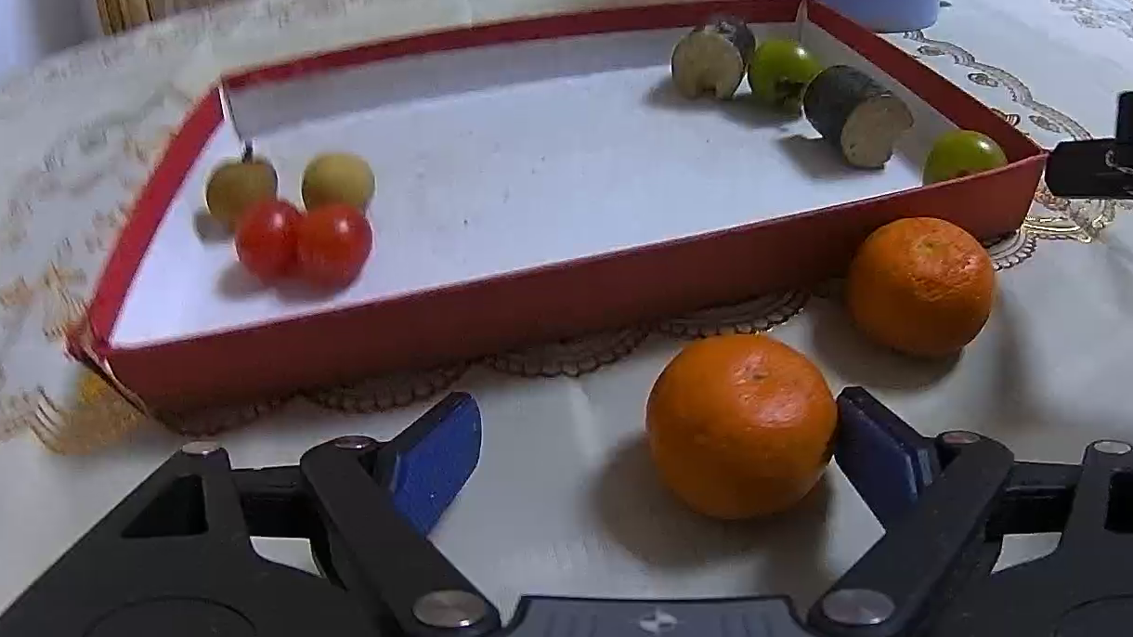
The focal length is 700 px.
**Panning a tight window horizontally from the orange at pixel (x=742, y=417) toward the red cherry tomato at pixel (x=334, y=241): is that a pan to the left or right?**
Left

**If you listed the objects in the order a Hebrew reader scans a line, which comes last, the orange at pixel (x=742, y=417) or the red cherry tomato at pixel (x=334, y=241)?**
The red cherry tomato

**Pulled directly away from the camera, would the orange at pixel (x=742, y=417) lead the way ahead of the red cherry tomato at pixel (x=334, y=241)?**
No

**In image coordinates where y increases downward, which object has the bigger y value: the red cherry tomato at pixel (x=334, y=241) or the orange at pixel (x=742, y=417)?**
The orange

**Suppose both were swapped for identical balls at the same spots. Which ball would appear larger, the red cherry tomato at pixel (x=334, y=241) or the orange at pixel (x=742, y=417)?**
The orange

